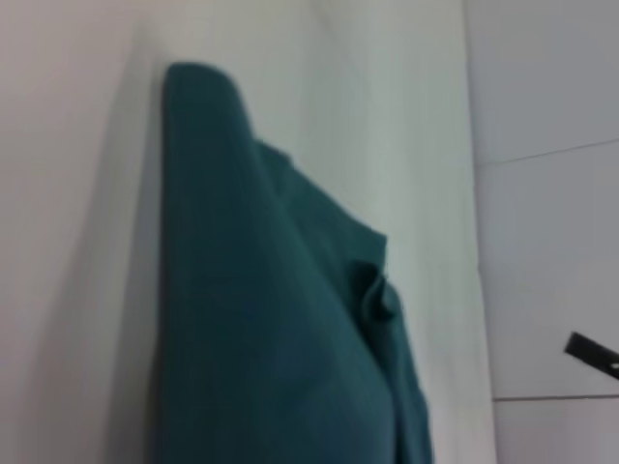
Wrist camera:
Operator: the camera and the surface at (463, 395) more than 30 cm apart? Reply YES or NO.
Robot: YES
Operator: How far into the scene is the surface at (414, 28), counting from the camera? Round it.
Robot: roughly 70 cm
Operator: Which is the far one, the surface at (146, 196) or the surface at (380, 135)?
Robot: the surface at (380, 135)
